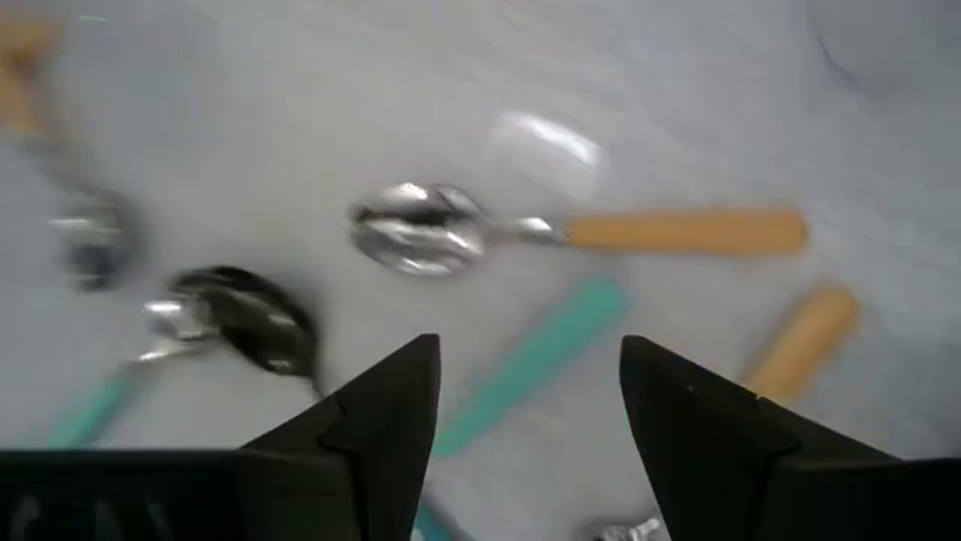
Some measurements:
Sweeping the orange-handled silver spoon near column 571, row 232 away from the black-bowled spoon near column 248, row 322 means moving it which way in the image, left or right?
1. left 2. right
2
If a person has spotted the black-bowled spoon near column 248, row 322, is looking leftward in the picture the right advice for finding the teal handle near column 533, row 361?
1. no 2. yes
1
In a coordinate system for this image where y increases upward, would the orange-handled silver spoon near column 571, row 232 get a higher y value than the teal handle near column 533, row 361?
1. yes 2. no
1
